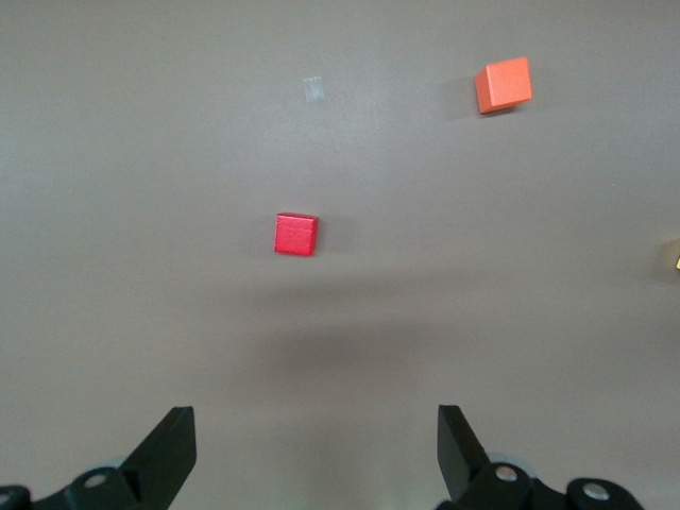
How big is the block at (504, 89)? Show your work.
True size ≈ 5.4 cm
Endpoints: (498, 61), (508, 107)
Size in the image = √((508 − 498)² + (107 − 61)²) = 47 px
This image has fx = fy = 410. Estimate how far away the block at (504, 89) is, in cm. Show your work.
Depth = focal length × true size ÷ size in the image = 410 × 5.4 ÷ 47 = 47.1 cm
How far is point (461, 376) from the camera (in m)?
0.600
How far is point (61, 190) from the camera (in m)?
0.557
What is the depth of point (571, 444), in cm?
61.9
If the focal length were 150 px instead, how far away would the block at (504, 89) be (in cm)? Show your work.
Depth = focal length × true size ÷ size in the image = 150 × 5.4 ÷ 47 = 17.2 cm
